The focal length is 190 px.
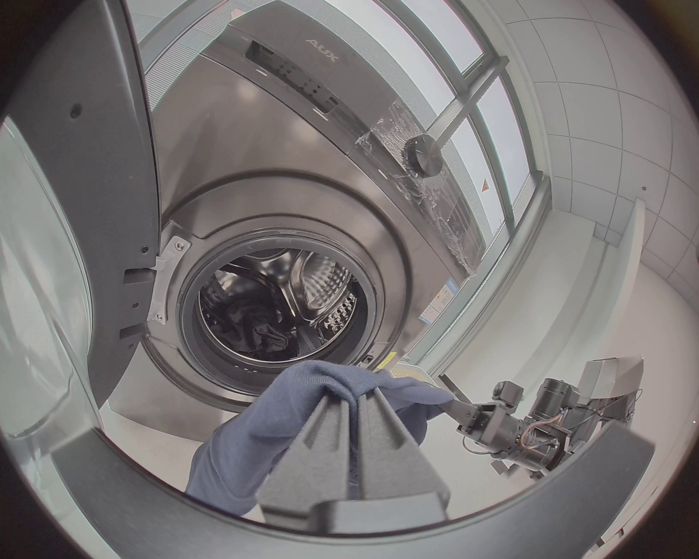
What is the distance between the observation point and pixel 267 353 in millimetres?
390

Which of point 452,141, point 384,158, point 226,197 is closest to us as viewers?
point 226,197

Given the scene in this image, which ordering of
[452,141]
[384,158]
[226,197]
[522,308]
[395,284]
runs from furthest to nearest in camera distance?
[522,308]
[452,141]
[395,284]
[384,158]
[226,197]

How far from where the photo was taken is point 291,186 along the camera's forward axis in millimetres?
196

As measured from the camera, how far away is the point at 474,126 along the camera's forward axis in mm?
1020

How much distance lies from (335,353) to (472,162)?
168.9 centimetres

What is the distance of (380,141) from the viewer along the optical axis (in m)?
0.192

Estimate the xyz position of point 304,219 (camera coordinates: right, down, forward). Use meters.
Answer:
(-0.055, -0.073, 0.221)

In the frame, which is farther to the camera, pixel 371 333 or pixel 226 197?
pixel 371 333

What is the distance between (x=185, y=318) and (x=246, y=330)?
0.191 meters

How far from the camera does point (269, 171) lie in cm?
17.7

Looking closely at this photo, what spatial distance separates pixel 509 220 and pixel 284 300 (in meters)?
2.511

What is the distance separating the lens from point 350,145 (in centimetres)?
18.8

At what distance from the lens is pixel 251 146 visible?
15.6cm

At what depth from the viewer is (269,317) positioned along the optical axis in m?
0.436

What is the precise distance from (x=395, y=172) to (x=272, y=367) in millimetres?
429

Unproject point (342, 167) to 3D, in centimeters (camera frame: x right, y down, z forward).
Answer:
(-0.8, -12.9, 20.0)

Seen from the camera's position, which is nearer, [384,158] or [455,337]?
[384,158]

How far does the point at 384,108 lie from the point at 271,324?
1.484ft

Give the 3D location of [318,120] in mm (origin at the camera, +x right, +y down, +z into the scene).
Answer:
(-34, -170, 164)

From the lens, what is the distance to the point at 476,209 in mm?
1474

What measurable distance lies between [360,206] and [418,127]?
0.142m
